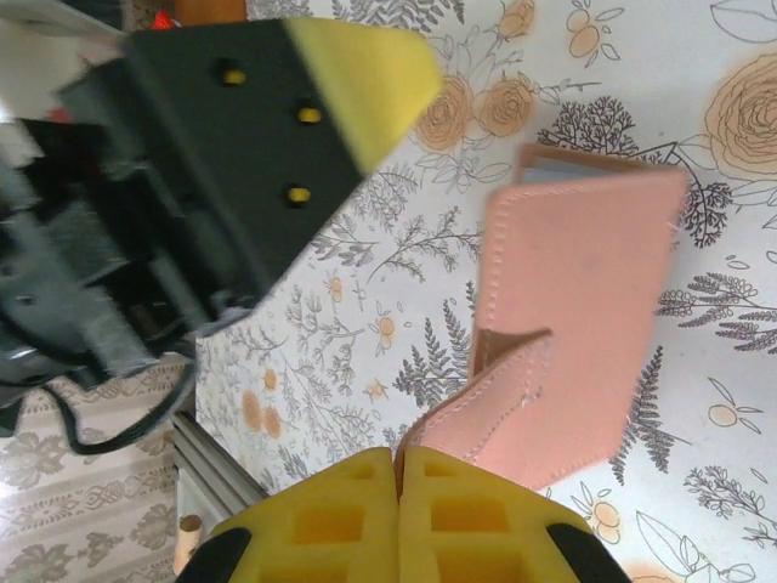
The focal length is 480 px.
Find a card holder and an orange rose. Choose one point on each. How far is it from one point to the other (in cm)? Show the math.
Card holder: at (576, 258), depth ≈ 13.7 cm
Orange rose: at (741, 120), depth ≈ 15.9 cm
Gap across the image ≈ 8.1 cm
Depth gap = 15.9 − 13.7 = 2.2 cm
Distance = √(gap across the image² + depth gap²) = √(8.1² + 2.2²) = 8.4 cm
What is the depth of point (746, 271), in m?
0.16
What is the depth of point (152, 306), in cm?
11.5
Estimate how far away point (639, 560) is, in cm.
19.4
